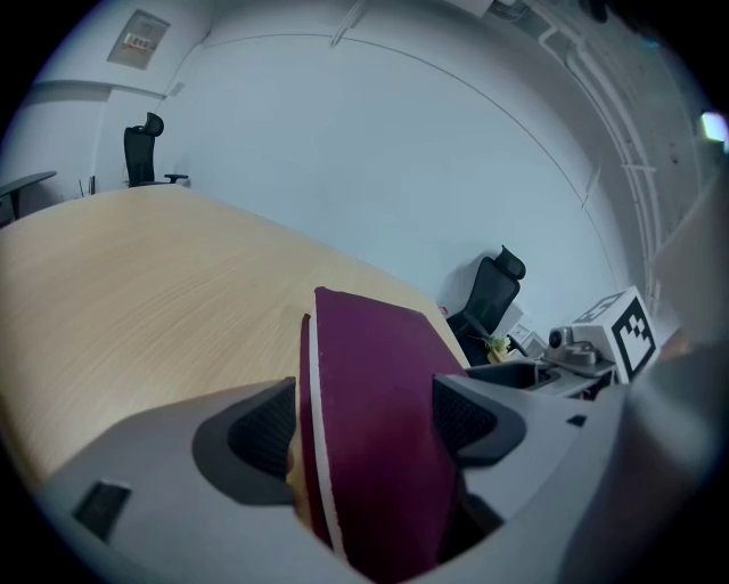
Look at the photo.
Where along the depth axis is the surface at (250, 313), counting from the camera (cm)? 15.6
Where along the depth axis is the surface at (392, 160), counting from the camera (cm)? 96.2
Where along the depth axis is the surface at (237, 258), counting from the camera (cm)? 22.1
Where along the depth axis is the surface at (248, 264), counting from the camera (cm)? 22.4
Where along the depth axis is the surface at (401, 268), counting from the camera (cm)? 129.7
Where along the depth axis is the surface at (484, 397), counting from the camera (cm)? 5.1
